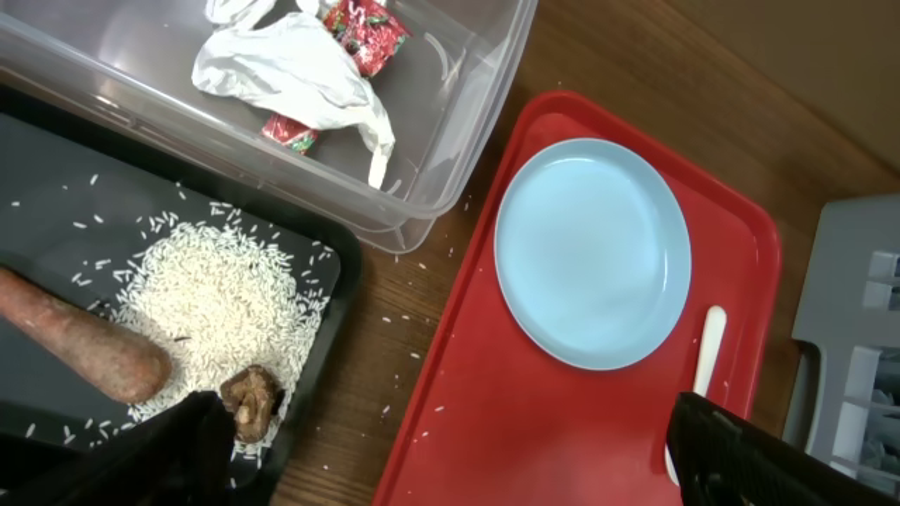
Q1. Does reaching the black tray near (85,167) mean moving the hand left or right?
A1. Left

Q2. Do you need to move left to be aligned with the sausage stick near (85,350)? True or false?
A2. True

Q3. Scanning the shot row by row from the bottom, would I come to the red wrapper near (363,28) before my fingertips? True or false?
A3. False

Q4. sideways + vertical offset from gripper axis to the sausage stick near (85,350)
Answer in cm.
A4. Left: 19.8 centimetres, then down: 8.3 centimetres

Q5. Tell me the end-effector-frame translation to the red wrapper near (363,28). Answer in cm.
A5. Left: 5.9 centimetres, then up: 7.4 centimetres, then forward: 27.5 centimetres

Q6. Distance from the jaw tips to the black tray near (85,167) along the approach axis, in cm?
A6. 19.7 centimetres

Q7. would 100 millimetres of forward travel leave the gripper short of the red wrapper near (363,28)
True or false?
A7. True

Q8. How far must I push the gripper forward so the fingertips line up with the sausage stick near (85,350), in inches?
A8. 4.9 inches

